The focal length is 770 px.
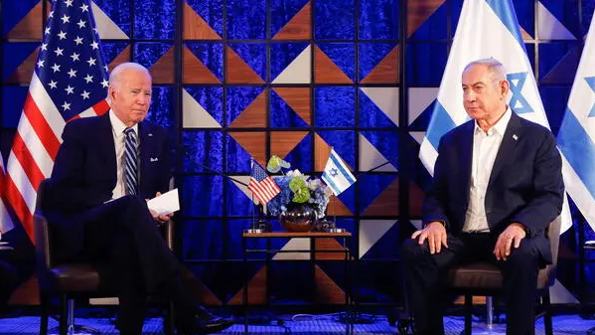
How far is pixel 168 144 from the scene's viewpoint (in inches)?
170

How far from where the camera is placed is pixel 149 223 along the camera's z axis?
11.4ft

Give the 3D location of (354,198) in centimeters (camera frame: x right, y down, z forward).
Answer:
(42, 23, 569)

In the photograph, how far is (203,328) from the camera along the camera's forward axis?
3.65 meters

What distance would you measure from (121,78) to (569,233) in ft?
11.4

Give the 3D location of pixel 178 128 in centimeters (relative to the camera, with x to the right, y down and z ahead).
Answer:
(-87, -28, 561)

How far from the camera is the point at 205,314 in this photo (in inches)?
145

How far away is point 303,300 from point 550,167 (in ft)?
8.23

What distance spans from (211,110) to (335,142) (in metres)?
0.95

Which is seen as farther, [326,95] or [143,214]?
[326,95]

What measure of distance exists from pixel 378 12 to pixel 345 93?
66 cm

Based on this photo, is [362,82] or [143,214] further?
[362,82]

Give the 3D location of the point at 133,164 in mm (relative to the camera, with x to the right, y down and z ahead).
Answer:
(-883, -16, 4123)

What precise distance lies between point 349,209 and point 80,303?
2073mm

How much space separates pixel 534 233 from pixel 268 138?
2.62 m

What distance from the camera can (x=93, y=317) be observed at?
5527 mm

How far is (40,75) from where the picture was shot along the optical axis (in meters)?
5.09

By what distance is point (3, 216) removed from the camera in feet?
16.3

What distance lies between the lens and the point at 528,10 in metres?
5.74

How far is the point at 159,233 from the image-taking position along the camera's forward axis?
3.62 meters

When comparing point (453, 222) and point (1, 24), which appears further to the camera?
point (1, 24)
